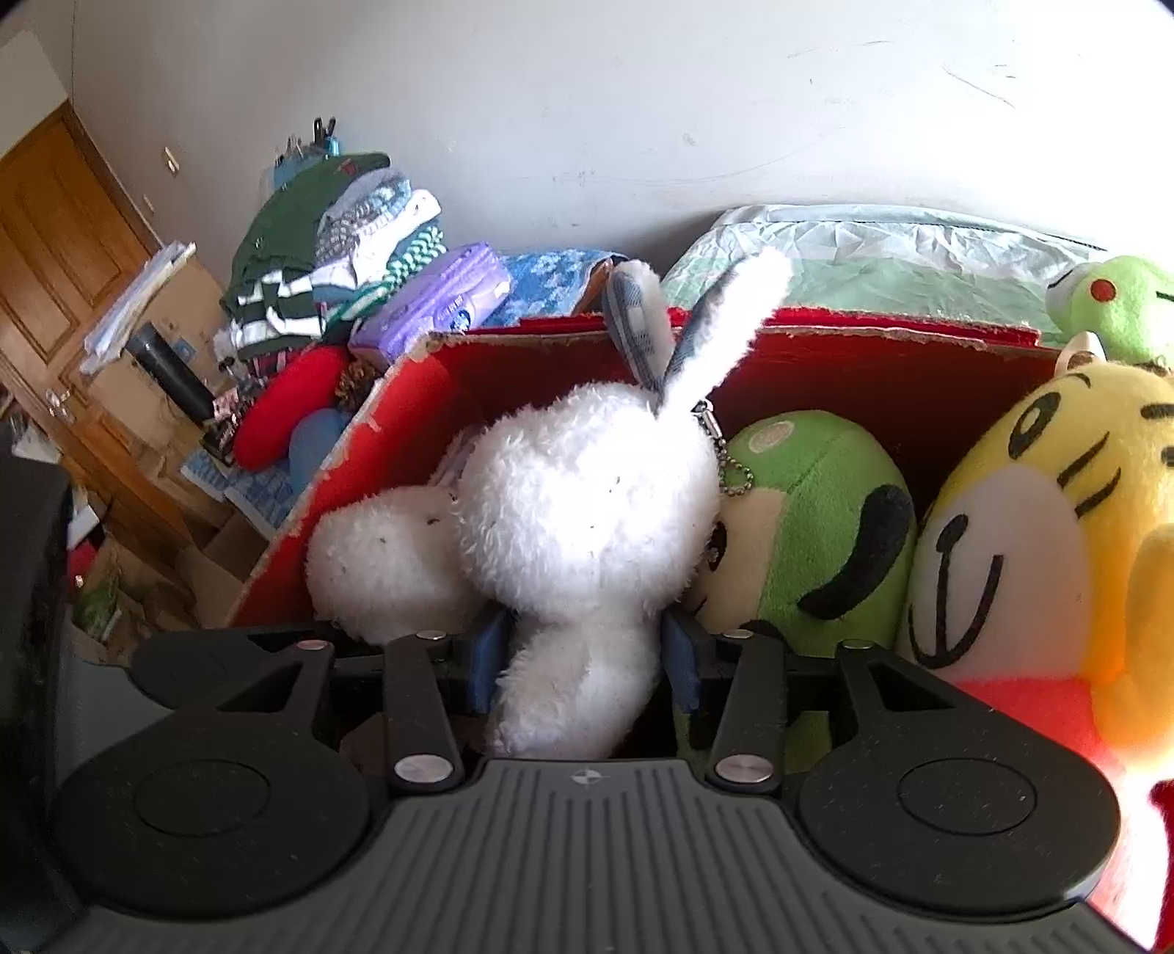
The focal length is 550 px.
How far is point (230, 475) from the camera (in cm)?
54.3
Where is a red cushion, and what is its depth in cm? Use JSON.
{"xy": [294, 412], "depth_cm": 48.5}
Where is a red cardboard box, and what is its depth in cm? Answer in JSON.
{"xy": [866, 368], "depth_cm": 14.8}
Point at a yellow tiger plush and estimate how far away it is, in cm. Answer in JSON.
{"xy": [1043, 514], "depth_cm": 8.2}
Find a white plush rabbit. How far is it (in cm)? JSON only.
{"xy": [588, 500], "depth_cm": 11.2}
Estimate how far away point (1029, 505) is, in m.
0.086
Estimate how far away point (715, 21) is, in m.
0.335
